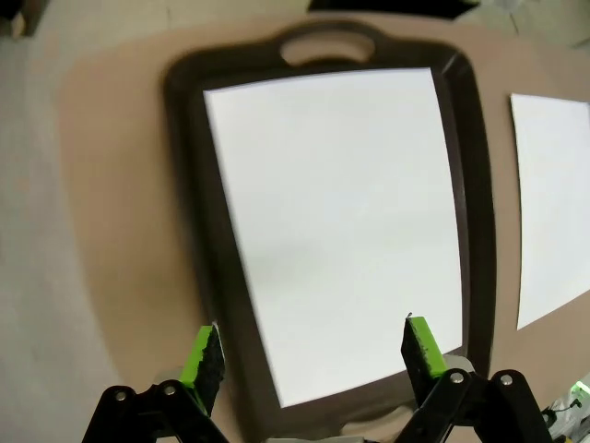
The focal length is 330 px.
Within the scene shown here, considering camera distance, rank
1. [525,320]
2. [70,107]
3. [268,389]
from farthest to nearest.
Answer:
[525,320] → [268,389] → [70,107]

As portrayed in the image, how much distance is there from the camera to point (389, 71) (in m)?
0.277

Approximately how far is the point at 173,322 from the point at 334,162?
19.8 centimetres

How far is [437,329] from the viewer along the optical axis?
33.1 centimetres

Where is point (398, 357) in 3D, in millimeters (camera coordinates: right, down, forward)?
(104, 127, 326)

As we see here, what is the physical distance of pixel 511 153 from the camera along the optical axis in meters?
0.326

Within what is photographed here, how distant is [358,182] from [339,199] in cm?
2.3

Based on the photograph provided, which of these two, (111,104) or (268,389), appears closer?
(111,104)

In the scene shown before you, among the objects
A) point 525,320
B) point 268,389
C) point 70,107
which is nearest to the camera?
point 70,107

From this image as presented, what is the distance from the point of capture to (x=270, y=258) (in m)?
0.282

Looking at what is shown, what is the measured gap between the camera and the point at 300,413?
1.019 ft

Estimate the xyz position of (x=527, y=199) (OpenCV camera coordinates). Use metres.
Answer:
(0.279, -0.046, 0.340)

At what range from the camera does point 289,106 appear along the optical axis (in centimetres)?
26.5

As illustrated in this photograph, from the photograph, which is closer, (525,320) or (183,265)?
(183,265)

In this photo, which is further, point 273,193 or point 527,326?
point 527,326

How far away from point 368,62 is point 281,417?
35.6 centimetres

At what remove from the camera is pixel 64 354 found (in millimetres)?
275

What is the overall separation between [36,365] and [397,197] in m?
0.426

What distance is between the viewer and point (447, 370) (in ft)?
0.323

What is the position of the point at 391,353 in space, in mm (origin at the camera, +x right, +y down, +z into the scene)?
(94, 120, 323)

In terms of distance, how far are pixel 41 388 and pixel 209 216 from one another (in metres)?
0.291

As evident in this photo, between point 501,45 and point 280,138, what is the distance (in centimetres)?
30.4

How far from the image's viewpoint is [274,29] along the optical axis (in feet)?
0.802
